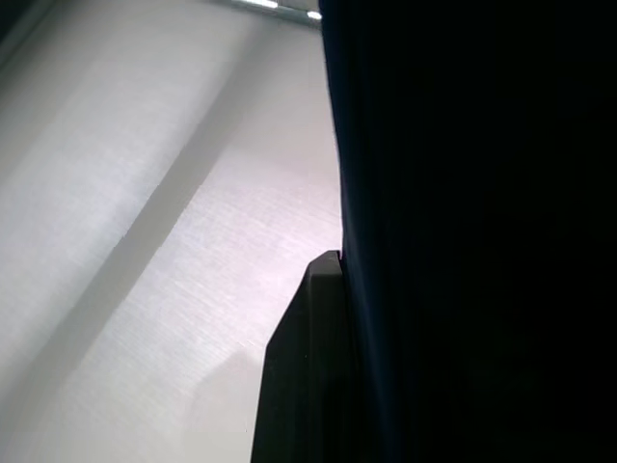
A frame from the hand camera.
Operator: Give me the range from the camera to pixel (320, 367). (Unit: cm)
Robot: approx. 6.4 cm
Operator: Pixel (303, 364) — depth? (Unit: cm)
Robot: approx. 6.6 cm
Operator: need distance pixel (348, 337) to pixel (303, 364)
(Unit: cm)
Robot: approx. 0.9 cm
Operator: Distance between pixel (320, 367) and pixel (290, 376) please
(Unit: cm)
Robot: approx. 0.6 cm
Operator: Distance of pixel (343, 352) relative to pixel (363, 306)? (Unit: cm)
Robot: approx. 0.9 cm
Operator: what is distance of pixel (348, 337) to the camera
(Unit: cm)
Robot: approx. 6.6 cm
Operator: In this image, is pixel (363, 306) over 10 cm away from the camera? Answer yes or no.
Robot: no
